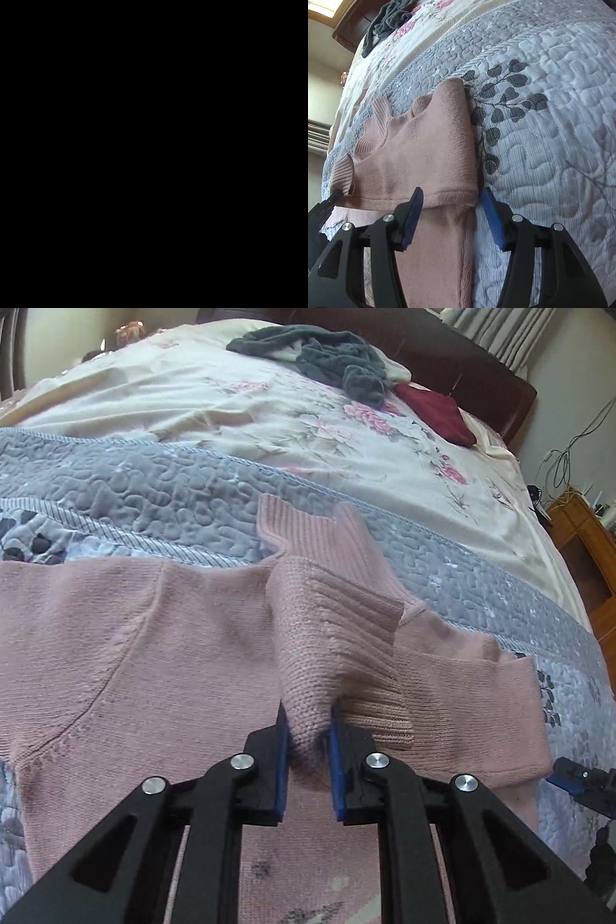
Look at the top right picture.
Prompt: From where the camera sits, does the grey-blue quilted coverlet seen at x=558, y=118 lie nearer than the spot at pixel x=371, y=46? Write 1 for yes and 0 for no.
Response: 1

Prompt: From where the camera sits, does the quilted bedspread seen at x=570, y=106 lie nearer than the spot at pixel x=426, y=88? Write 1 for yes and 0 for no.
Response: 1

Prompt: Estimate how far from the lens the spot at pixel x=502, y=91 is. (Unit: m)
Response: 0.144 meters.

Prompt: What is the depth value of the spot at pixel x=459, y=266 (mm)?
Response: 114 millimeters.

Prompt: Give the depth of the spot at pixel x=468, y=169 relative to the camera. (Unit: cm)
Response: 13.6 centimeters.

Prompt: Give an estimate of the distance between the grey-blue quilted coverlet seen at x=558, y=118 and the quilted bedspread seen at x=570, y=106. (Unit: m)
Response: 0.018 meters.

